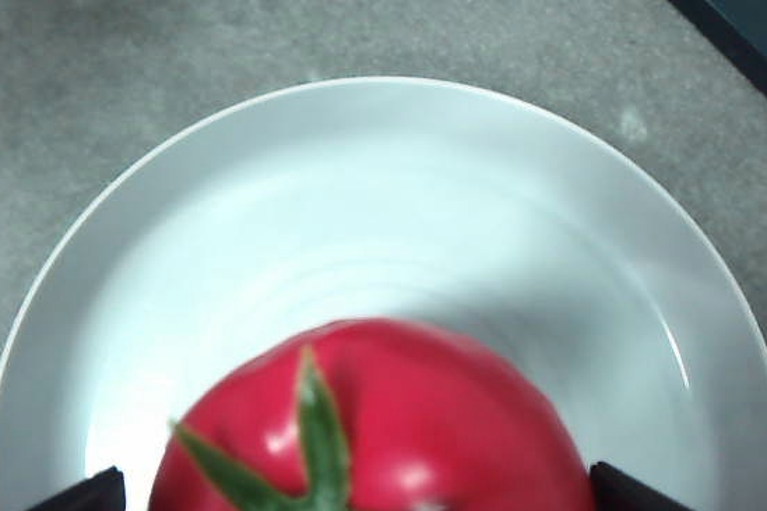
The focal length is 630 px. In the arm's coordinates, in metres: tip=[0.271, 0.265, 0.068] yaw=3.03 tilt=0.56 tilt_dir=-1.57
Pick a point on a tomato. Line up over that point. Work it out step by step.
Tomato: at (370, 503)
Where the gripper would land: (361, 484)
Gap right in the image ≈ 0.003 m
Gap up in the image ≈ 0.000 m
Image right, in the arm's axes = (cos(yaw), sin(yaw)) = (cos(3.03), sin(3.03)) = (-0.994, 0.111)
Image up, in the arm's axes = (-sin(yaw), cos(yaw)) = (-0.111, -0.994)
Move = gap right × image right + gap up × image up = 0.003 × (-0.994, 0.111) + 0.000 × (-0.111, -0.994) = (-0.003, 0.000) m
New position = tip + move = (0.271, 0.265) + (-0.003, 0.000) = (0.268, 0.265) m
Length of the move = √((-0.003)² + 0.000²) = 0.003 m
Lined up to begin with (within 0.02 m)? 0.003 < 0.02, so yes
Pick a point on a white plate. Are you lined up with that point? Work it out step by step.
White plate: at (451, 205)
Where the gripper would land: (361, 484)
Gap right in the image ≈ 0.021 m
Gap up in the image ≈ 0.072 m
Image right, in the arm's axes = (cos(yaw), sin(yaw)) = (cos(3.03), sin(3.03)) = (-0.994, 0.111)
Image up, in the arm's axes = (-sin(yaw), cos(yaw)) = (-0.111, -0.994)
Move = gap right × image right + gap up × image up = 0.021 × (-0.994, 0.111) + 0.072 × (-0.111, -0.994) = (-0.029, -0.069) m
New position = tip + move = (0.271, 0.265) + (-0.029, -0.069) = (0.242, 0.196) m
Length of the move = √((-0.029)² + (-0.069)²) = 0.075 m
Lined up (within 0.02 m)? 0.075 ≥ 0.02, so no
